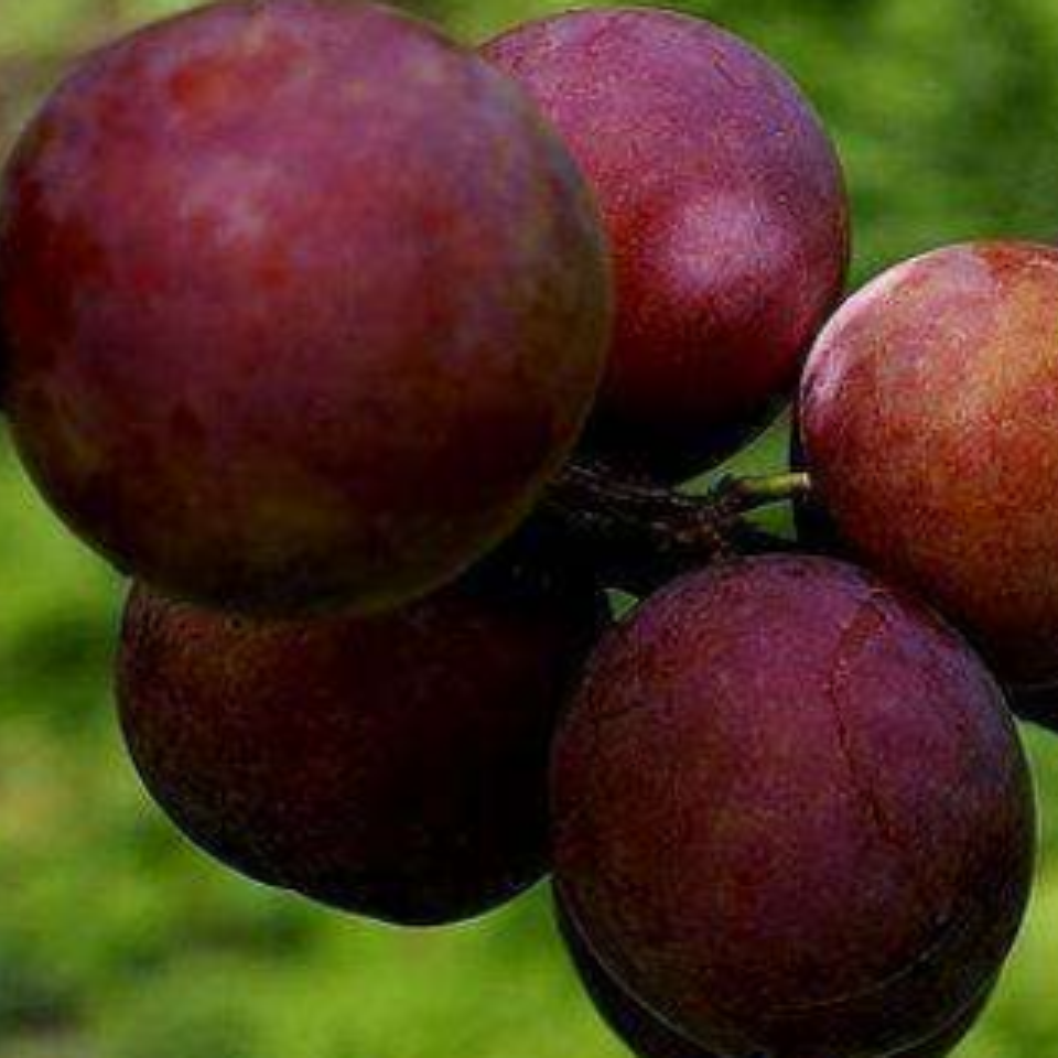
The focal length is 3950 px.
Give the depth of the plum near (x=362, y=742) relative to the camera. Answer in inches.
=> It's 14.8 in away.
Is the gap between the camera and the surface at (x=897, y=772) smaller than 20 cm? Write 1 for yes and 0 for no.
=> 0
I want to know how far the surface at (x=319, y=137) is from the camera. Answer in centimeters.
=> Its depth is about 32.3 cm.
